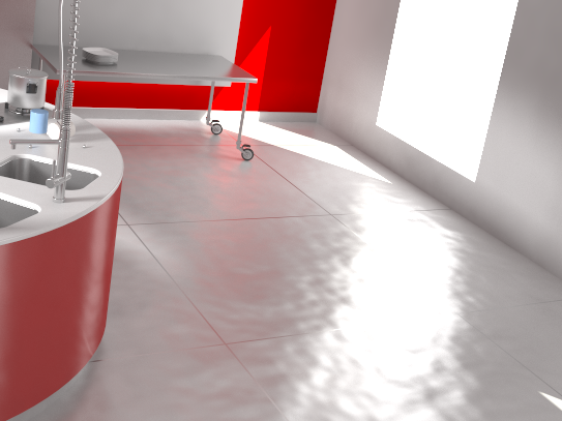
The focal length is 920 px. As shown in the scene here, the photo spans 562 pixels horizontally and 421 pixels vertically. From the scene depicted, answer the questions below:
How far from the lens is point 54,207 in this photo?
146 inches

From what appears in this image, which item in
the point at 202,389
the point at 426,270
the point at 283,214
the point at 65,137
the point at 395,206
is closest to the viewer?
the point at 65,137

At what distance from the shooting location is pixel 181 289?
517 centimetres

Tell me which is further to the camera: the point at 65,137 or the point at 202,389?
the point at 202,389

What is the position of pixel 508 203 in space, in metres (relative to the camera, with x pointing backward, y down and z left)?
(-6.54, -0.05, -1.65)

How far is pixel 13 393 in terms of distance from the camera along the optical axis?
12.1 ft

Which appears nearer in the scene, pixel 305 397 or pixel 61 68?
pixel 61 68

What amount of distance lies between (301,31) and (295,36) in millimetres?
76

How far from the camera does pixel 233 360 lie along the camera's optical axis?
4.54m

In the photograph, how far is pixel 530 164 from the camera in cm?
633

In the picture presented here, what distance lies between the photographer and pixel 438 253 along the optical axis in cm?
622

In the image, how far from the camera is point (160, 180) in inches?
264

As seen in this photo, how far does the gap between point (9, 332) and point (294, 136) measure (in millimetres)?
5026

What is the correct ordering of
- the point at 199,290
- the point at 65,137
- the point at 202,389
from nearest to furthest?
the point at 65,137 → the point at 202,389 → the point at 199,290

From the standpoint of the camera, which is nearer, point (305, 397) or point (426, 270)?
point (305, 397)

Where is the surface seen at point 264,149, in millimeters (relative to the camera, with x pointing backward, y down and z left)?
(-7798, -518, 137)

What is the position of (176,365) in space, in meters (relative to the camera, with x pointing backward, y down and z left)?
(-4.43, 0.73, 0.49)

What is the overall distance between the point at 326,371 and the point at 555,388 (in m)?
1.22

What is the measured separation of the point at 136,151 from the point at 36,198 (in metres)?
3.48

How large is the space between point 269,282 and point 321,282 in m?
0.32

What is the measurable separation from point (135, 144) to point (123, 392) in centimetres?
352

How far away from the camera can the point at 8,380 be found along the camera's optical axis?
11.9 ft

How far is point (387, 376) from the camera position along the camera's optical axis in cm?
461
